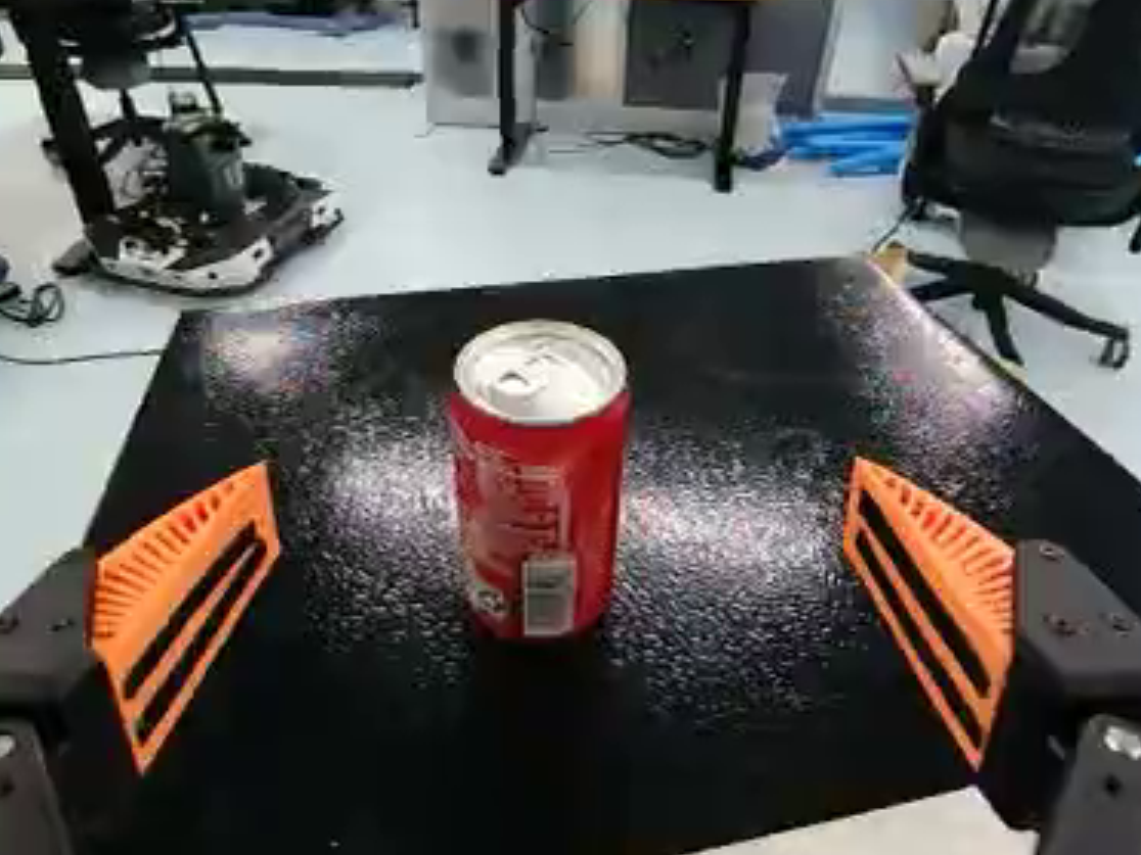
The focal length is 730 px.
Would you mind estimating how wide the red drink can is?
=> 5.5 cm
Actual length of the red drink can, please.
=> 11.4 cm
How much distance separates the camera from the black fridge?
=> 23.7 cm
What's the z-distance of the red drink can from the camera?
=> 22.0 cm
